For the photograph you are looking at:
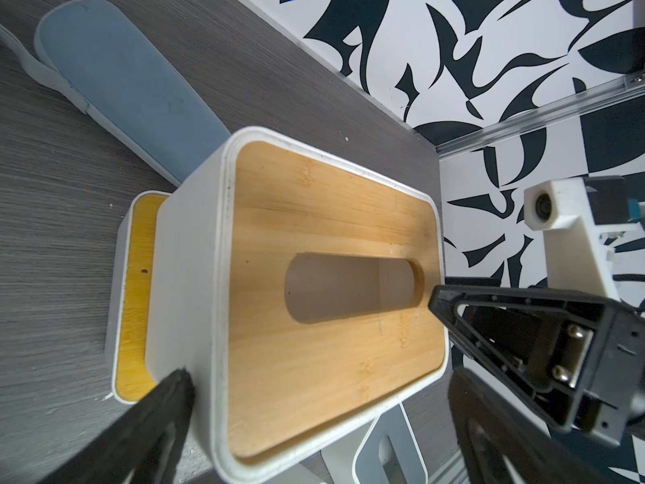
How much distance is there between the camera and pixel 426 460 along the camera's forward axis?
568 mm

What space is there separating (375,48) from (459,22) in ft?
0.456

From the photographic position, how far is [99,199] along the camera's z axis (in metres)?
0.236

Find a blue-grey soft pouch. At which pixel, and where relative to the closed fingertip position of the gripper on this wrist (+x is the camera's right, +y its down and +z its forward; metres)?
(122,84), offset (-0.168, -0.172, 0.124)

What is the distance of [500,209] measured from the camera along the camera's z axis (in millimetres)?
712

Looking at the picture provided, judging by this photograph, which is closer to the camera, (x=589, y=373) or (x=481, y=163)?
(x=589, y=373)

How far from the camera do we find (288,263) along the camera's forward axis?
114 millimetres

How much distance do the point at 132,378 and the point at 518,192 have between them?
0.824 metres

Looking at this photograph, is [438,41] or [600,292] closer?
[600,292]

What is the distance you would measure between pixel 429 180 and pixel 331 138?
378mm

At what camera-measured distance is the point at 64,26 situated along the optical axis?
7.83 inches

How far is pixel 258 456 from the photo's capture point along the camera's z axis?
9.6 cm

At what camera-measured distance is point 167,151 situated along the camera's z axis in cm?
24.4

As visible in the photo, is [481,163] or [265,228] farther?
[481,163]

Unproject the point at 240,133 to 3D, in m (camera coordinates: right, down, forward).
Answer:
(-0.032, -0.040, 0.103)

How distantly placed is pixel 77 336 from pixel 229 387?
0.215 metres

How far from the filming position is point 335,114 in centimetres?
47.9

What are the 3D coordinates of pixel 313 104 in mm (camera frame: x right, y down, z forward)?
(-15, -214, 442)
